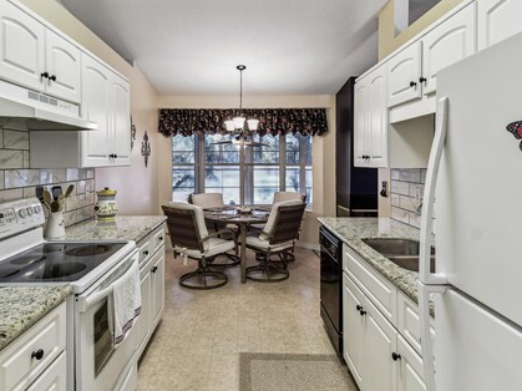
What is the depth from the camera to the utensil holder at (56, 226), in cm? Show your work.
Edges: (55, 211), (55, 239)
True size across the line of sight: about 16.8 cm
Size in the image = 239 - 211 = 28 px
Focal length: about 320 px
Depth = focal length * true size / size in the image = 320 * 16.8 / 28 = 192.0 cm
